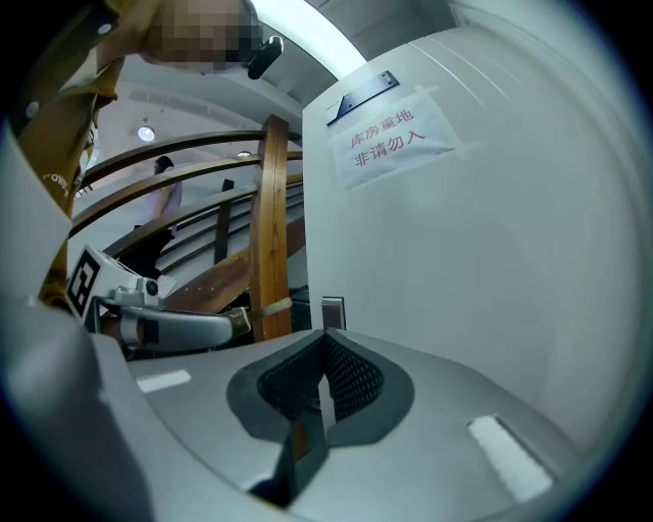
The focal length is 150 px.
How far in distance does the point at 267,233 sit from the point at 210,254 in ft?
4.84

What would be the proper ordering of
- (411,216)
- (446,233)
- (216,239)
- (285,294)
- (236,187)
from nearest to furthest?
(446,233) → (411,216) → (285,294) → (216,239) → (236,187)

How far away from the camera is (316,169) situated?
48.2 cm

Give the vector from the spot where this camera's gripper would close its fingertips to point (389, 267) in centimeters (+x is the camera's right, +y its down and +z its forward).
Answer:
(14.0, -3.2, 21.1)

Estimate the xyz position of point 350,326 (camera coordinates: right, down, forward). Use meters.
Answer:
(0.058, 0.175, 0.368)

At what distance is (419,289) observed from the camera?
273 mm

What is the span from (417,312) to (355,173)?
1.208ft

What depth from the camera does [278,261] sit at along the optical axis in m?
0.74

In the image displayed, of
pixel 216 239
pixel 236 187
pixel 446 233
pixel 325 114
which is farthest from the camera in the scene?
pixel 236 187

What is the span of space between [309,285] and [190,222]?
1986mm

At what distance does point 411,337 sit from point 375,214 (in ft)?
0.92

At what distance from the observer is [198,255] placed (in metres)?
1.53

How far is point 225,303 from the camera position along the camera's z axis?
25.81 inches

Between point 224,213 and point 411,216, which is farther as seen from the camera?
point 224,213

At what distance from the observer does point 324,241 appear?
1.441 feet

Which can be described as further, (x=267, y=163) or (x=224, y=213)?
(x=224, y=213)

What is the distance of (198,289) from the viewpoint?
1.882 ft

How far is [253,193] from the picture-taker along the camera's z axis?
0.76 meters

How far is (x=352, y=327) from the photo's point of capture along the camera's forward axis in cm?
36.5

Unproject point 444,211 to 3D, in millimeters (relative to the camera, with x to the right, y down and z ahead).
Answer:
(223, -89, 247)

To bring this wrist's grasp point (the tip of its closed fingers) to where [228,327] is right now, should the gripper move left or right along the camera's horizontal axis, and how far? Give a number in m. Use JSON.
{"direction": "left", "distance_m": 0.067}

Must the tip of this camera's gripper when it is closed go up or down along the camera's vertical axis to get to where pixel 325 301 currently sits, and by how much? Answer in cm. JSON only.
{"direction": "down", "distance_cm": 6.8}

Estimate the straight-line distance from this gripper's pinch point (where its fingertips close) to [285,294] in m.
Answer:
0.68

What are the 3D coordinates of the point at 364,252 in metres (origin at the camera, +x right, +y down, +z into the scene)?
(0.088, -0.013, 0.358)

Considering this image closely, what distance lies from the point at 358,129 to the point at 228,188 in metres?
2.14

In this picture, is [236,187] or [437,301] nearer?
[437,301]

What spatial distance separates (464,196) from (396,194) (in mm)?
140
